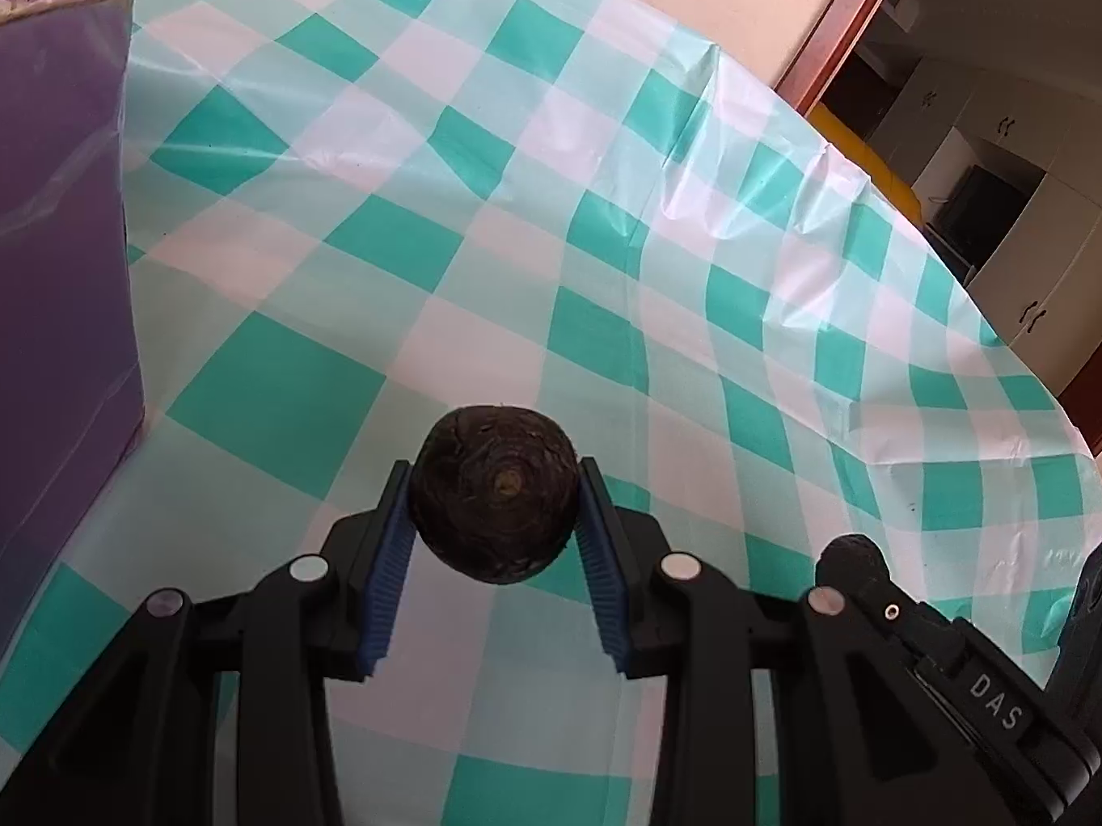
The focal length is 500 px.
Operator: I'm wondering how far the cloth near (425, 172) is from the dark round fruit near (492, 478).
Robot: 0.227 metres.
Operator: Which one is more distant from the lens: the dark round fruit near (492, 478) or the cloth near (425, 172)?
Robot: The cloth.
Operator: Would the dark round fruit near (492, 478) make it through a 0.02 metres-wide passage? (yes/no)
Robot: No.
